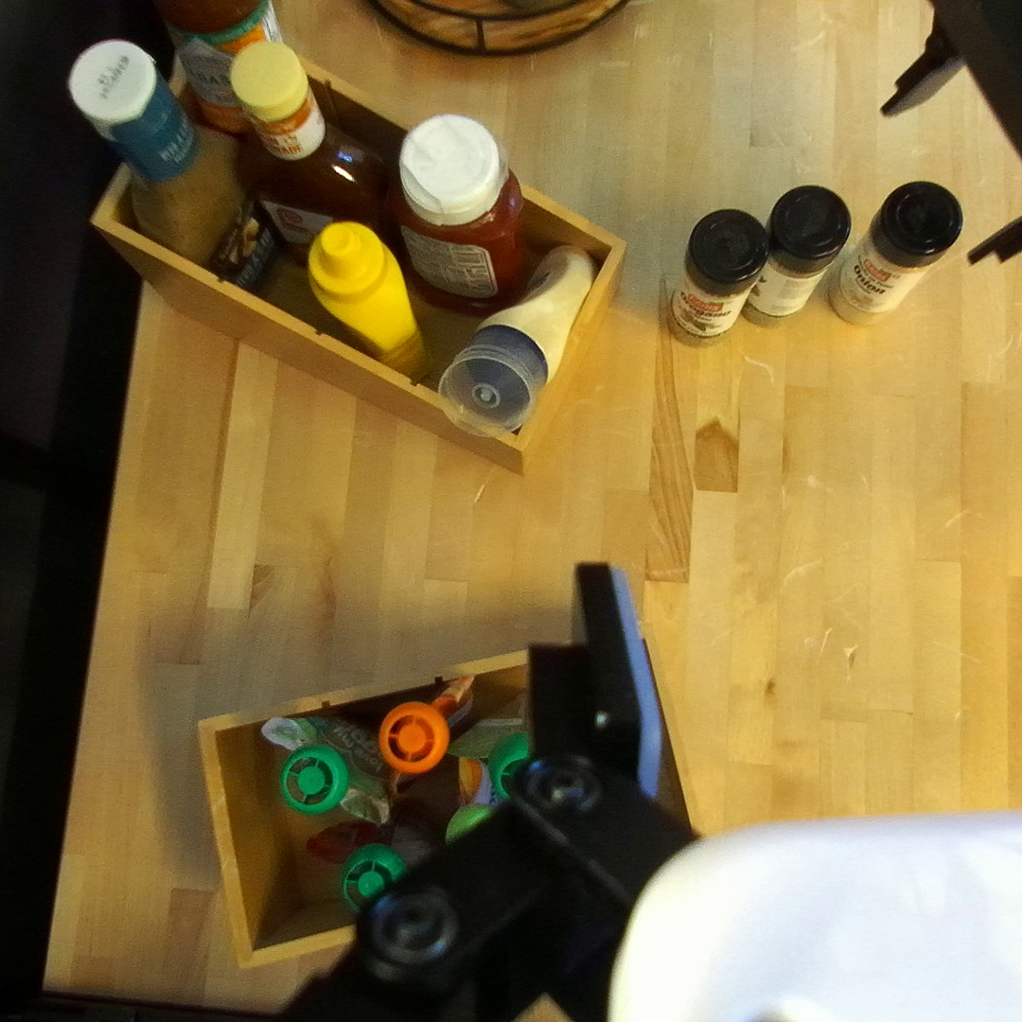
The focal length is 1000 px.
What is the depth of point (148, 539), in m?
0.66
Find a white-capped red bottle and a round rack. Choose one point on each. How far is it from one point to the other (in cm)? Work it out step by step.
White-capped red bottle: pixel (462, 220), depth ≈ 52.4 cm
Round rack: pixel (496, 46), depth ≈ 67.9 cm
Difference in the image plane ≈ 16.8 cm
Depth difference = 67.9 − 52.4 = 15.5 cm
Distance = √(difference in the image plane² + depth difference²) = √(16.8² + 15.5²) = 22.9 cm
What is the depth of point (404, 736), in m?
0.46
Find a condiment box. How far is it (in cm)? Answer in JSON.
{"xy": [232, 313], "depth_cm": 60.7}
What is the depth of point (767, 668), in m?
0.62
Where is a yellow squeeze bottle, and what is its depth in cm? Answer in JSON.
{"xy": [362, 285], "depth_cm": 52.3}
